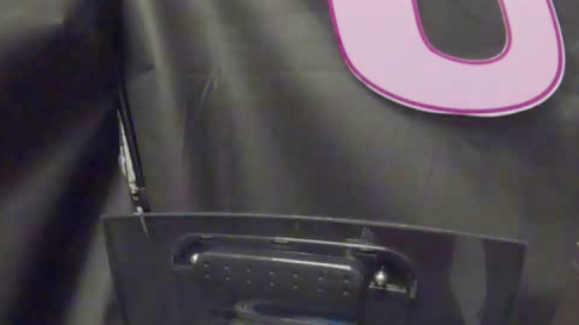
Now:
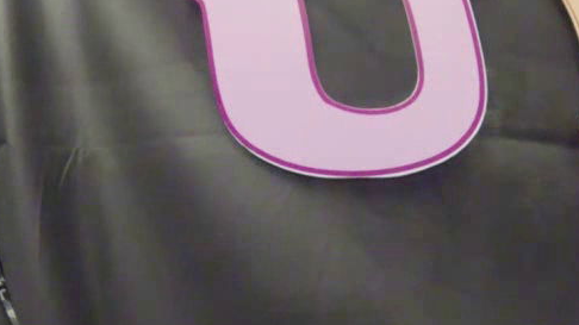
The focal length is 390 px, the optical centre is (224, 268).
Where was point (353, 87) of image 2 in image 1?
[453, 41]
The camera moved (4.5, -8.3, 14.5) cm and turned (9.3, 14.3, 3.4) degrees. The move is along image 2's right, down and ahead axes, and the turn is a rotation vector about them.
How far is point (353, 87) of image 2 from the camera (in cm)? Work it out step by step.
In image 1: (453, 41)
Lens distortion: too large to triangulate
Depth by eye ≈ 24.0 cm
